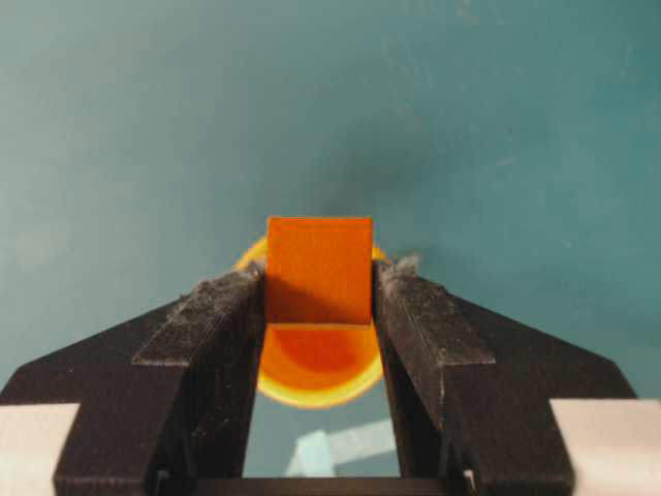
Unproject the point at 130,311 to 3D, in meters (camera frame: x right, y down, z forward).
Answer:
(-0.082, 0.023, 0.281)

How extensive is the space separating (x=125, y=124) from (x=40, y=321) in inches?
3.58

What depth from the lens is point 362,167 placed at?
0.918ft

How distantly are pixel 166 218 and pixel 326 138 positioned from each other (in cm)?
7.5

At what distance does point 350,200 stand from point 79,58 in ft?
0.439

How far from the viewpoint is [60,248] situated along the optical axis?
0.933 ft

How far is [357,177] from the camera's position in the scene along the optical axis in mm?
279

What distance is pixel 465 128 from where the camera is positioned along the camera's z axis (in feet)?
0.914

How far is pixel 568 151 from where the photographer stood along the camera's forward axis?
27.5 cm

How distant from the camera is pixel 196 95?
0.287 meters

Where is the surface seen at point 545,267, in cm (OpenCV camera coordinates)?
(8.9, 0.4, 27.1)

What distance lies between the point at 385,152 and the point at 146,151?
4.00 inches

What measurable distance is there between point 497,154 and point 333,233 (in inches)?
5.59

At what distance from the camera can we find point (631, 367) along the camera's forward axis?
0.867 ft

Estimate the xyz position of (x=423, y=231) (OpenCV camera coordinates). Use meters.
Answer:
(0.040, -0.011, 0.276)

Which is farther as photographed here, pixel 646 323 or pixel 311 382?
pixel 646 323

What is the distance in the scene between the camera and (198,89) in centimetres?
28.7

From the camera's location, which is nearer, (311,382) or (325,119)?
(311,382)

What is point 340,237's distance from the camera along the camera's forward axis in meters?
0.158

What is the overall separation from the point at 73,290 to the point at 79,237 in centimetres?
2.3
